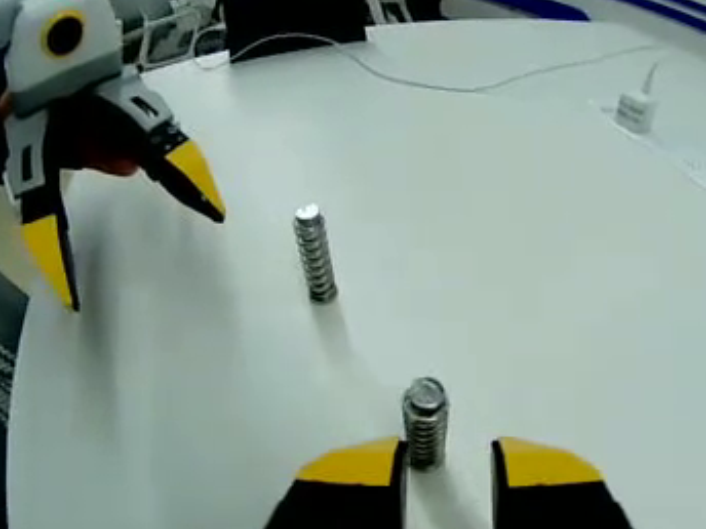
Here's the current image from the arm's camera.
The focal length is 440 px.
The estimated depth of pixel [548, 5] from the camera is 240.3 cm.
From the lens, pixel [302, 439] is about 18.2 cm away.
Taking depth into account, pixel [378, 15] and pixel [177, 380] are 218.3 cm apart.
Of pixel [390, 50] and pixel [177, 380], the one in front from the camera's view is pixel [177, 380].
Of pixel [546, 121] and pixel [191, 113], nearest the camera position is pixel [546, 121].
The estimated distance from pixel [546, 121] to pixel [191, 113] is 40.2 cm.
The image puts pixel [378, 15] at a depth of 194.2 cm.
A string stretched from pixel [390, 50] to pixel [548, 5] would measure 266.3 cm.
